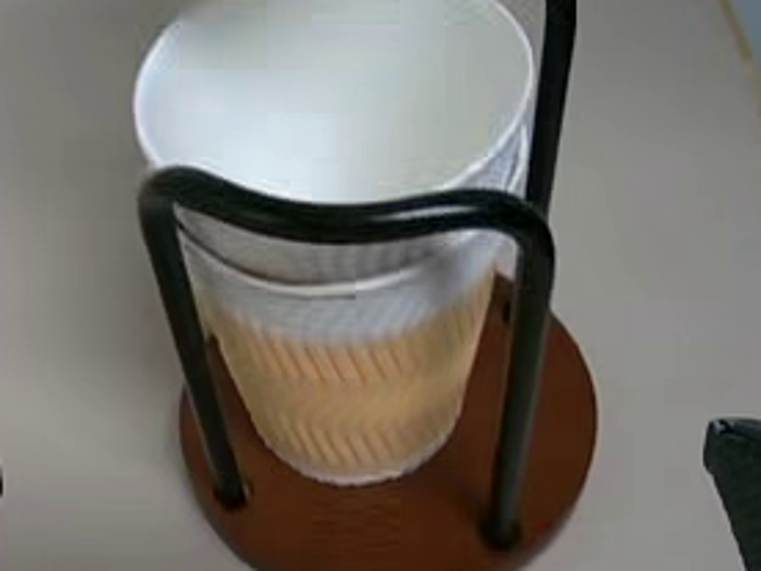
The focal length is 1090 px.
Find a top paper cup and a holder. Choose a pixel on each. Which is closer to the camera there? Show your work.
Top paper cup: at (343, 78), depth ~ 21.3 cm
Holder: at (423, 561), depth ~ 24.7 cm
Comparison: 21.3 < 24.7
Answer: top paper cup
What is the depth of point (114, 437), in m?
0.278
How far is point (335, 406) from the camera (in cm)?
22.6
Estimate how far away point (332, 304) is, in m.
0.192
